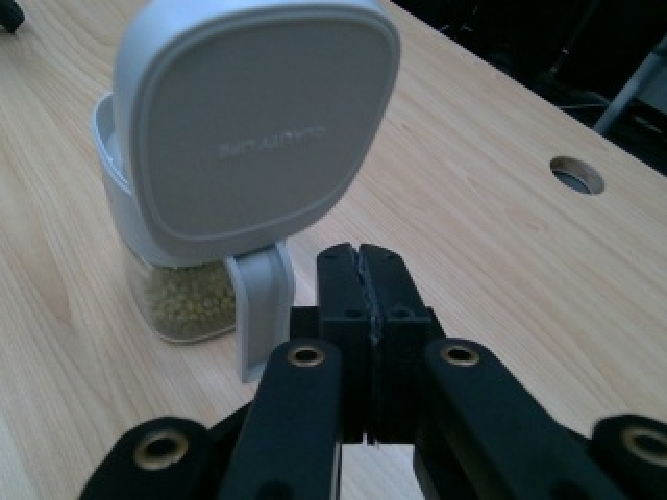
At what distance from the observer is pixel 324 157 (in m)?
0.14

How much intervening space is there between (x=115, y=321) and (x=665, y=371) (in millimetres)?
324

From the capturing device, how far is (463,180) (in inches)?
14.45

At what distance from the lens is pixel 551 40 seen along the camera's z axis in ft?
6.13

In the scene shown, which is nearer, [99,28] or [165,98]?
[165,98]

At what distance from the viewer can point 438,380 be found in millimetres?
66

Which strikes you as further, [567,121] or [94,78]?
[567,121]

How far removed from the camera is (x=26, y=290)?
0.753ft

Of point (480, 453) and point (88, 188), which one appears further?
point (88, 188)

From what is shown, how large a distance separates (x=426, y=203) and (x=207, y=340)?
0.19 m

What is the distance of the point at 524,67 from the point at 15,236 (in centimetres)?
210.8

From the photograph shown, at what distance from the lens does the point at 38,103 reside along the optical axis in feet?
1.06

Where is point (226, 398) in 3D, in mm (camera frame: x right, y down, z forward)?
(-52, 72, 217)

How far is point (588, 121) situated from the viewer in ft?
5.85

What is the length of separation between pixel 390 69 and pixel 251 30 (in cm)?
4.5

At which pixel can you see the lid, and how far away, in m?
(255, 126), 0.114 m

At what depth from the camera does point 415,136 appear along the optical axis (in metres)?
0.39

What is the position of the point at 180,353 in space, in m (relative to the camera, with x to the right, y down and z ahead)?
(-0.077, 0.052, 0.226)
